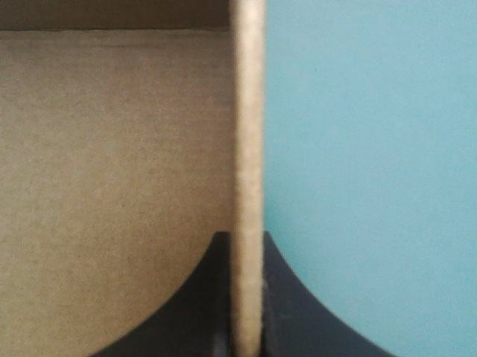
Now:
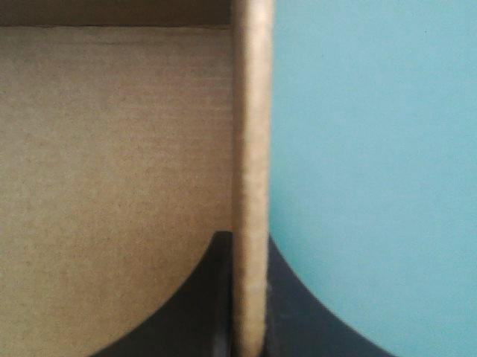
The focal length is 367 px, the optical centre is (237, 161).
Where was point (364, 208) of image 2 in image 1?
[357, 226]
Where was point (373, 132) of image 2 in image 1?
[366, 148]
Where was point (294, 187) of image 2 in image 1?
[287, 204]
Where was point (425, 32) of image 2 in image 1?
[418, 49]
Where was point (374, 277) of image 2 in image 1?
[367, 295]
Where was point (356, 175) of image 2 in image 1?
[349, 192]
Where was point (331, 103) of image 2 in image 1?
[324, 120]
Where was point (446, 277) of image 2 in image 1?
[438, 295]
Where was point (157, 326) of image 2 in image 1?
on the gripper
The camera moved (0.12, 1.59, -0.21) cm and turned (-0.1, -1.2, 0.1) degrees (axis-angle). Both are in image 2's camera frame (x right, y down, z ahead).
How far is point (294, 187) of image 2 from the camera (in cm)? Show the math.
Match in image 1: (287, 204)
Lens distortion: small
With the camera's turn undone = (287, 204) rotated by (0.1, 1.2, -0.1) degrees = (295, 203)
Disparity in y = 203 − 187 = 16 px
Pixels from centre = 203 − 161 = 42 px
Depth = (focal length × move down − pixels from centre × move ahead) / disparity = (367 × 1.59 − 42 × (-0.21)) / 16 = (583.53 − (-8.82)) / 16 = 592.35 / 16 = 37.0 cm
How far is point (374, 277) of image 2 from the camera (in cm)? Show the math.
Match in image 1: (367, 295)
Lens distortion: small
With the camera's turn undone = (367, 295) rotated by (0.1, 1.2, -0.1) degrees = (376, 295)
Disparity in y = 295 − 277 = 18 px
Pixels from centre = 295 − 161 = 134 px
Depth = (focal length × move down − pixels from centre × move ahead) / disparity = (367 × 1.59 − 134 × (-0.21)) / 18 = (583.53 − (-28.14)) / 18 = 611.67 / 18 = 34.0 cm
